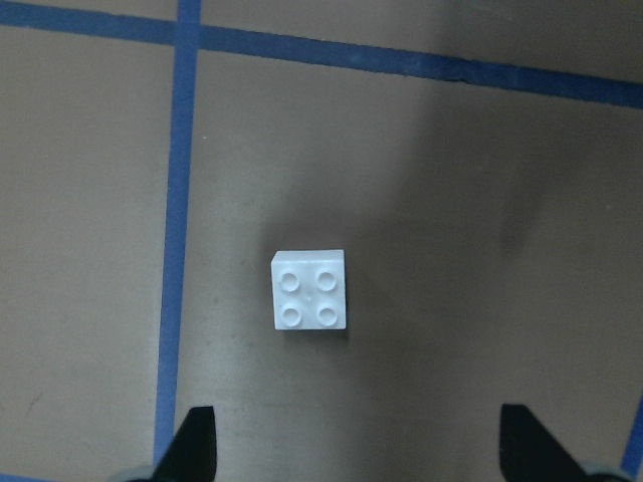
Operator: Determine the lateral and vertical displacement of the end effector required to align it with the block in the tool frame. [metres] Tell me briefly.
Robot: The offset is 0.019m left and 0.039m up.
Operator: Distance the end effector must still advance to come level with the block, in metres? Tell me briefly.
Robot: That'd be 0.031m.
